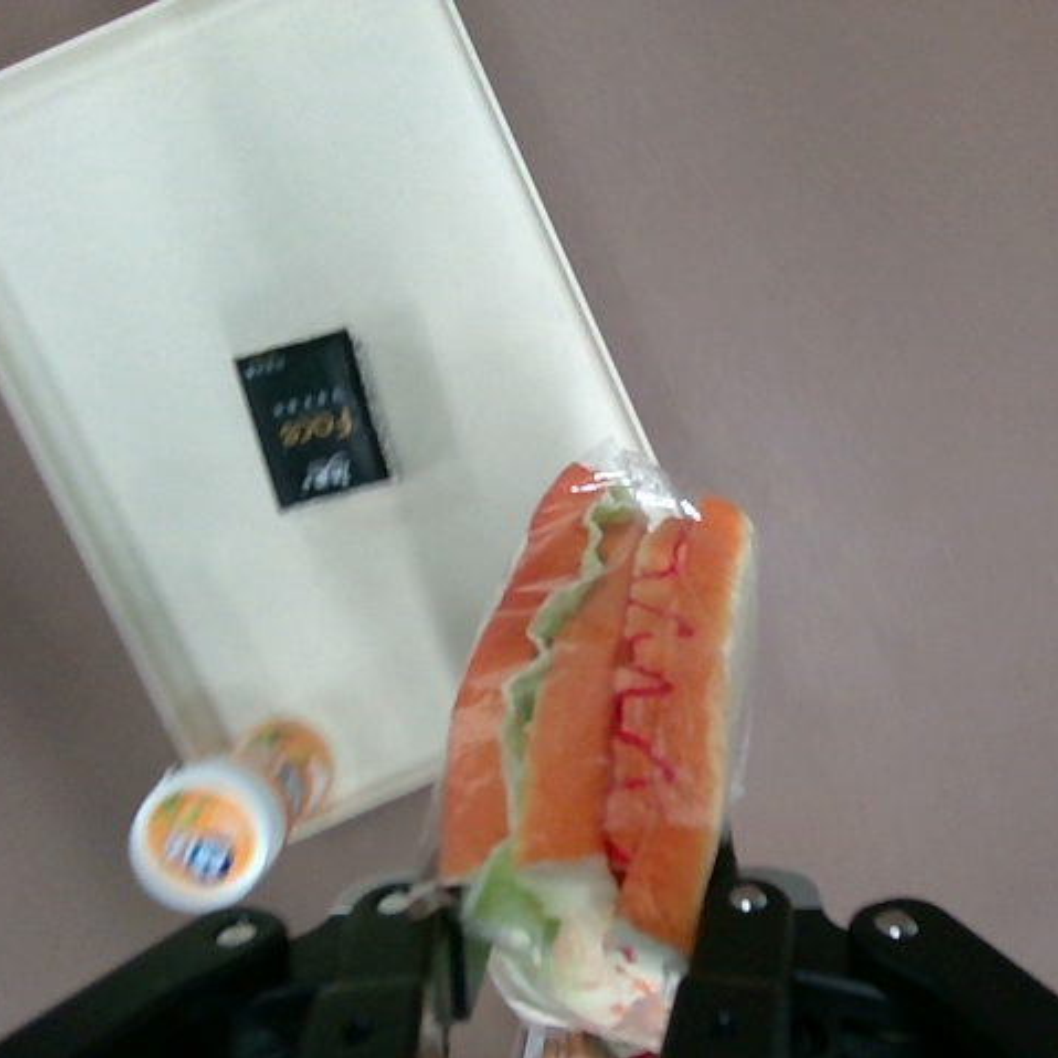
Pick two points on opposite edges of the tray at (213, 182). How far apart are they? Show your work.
Real span ~ 27.4 cm
Edges: (54, 498), (569, 270)
Span in pixels = sqrt((569 - 54)**2 + (498 - 270)**2) = 563 px
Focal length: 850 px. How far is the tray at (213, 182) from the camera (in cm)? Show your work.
Depth = focal length * real span / span in pixels = 850 * 27.4 / 563 = 41.4 cm
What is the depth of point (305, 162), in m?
0.405
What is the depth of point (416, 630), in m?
0.420
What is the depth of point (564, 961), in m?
0.112
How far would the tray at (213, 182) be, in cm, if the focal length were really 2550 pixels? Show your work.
Depth = focal length * real span / span in pixels = 2550 * 27.4 / 563 = 124.1 cm
